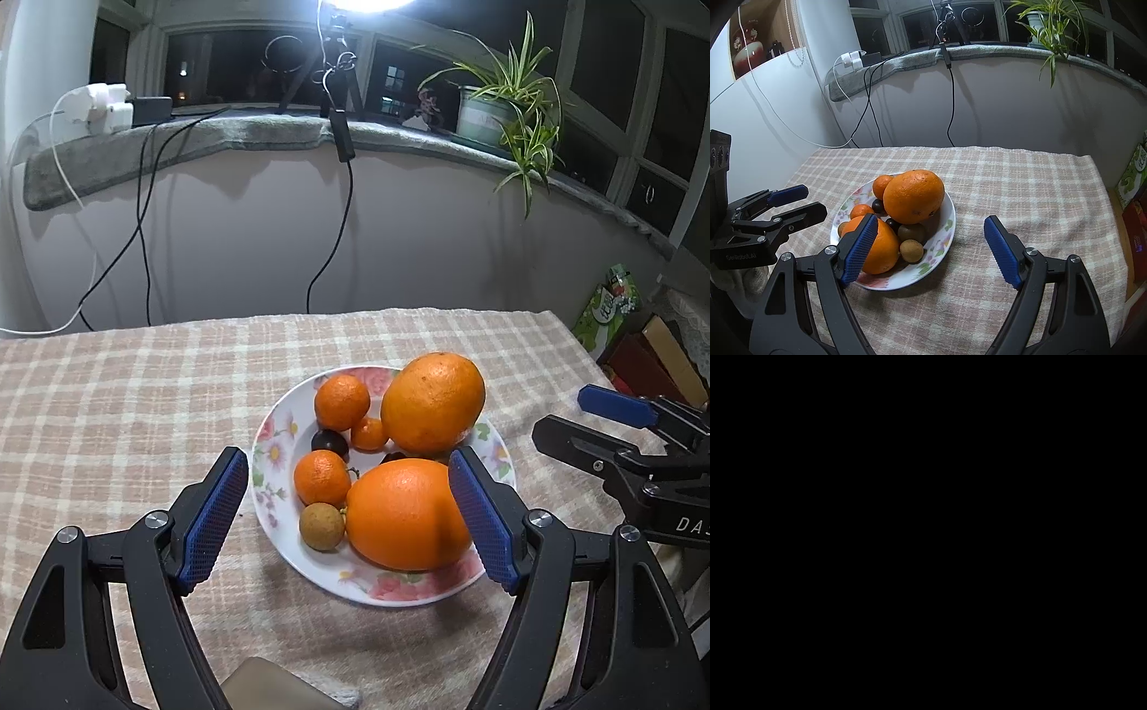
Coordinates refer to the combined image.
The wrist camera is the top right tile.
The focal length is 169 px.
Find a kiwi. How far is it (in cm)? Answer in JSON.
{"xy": [911, 232], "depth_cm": 19.0}
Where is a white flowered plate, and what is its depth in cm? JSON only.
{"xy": [945, 235], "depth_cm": 18.2}
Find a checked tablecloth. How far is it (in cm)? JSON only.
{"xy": [1024, 191], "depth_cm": 23.1}
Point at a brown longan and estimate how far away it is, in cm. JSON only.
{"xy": [911, 250], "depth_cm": 16.4}
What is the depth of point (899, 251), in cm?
17.0
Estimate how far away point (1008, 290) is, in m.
0.136
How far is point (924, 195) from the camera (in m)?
0.170
